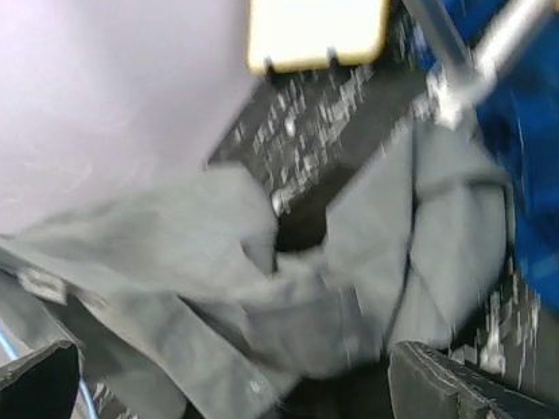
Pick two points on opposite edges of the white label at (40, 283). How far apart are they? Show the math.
True size ≈ 3.4 cm
Edges: (18, 275), (66, 294)
Size in pixels = √((66 - 18)² + (294 - 275)²) = 52 px
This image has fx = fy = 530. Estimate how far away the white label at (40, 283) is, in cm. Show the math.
Distance from the camera = focal length · true size / size in pixels = 530 · 3.4 / 52 = 34.7 cm
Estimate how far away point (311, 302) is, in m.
0.352
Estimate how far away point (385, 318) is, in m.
0.413
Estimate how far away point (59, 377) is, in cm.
13.2
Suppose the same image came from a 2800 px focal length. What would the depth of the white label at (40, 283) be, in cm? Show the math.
Distance from the camera = focal length · true size / size in pixels = 2800 · 3.4 / 52 = 183.1 cm
